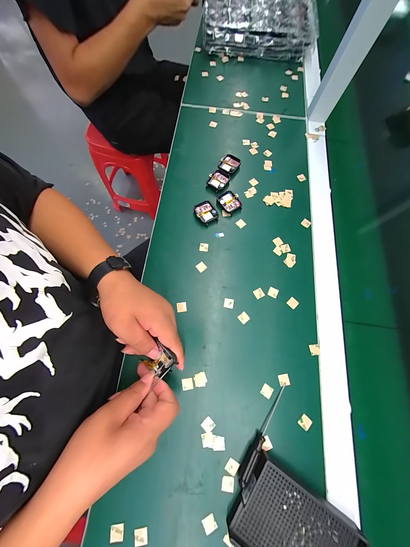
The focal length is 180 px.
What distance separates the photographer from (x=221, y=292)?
0.312 metres

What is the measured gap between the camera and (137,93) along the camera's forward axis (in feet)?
1.891

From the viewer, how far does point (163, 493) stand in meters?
0.236

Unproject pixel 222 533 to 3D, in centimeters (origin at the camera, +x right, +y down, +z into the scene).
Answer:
(2.2, 31.9, 22.3)

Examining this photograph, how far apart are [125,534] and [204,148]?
2.070 feet

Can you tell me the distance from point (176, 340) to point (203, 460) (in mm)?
167

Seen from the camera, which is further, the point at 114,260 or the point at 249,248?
the point at 249,248

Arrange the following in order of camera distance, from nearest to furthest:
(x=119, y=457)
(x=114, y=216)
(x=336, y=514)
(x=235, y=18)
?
(x=119, y=457)
(x=336, y=514)
(x=235, y=18)
(x=114, y=216)

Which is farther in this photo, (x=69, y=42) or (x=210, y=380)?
(x=69, y=42)

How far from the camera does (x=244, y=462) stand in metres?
0.240

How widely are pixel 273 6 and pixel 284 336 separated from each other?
78.4cm

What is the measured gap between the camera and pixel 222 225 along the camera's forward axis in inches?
13.86

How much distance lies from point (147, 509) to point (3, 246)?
34.9cm

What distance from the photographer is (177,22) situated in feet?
1.475

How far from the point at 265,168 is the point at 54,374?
485 mm

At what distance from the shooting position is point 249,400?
26.5 centimetres

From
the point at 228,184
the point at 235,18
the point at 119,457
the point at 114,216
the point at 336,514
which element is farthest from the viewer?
the point at 114,216

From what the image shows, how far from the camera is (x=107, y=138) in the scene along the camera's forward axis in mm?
726

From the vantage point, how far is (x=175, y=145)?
0.407 metres

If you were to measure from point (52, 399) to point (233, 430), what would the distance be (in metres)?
0.228

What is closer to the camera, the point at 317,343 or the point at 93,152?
the point at 317,343

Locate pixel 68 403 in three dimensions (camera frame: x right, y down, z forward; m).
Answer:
(-0.154, 0.148, 0.209)

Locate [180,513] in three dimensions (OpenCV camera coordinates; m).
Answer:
(-0.030, 0.303, 0.229)
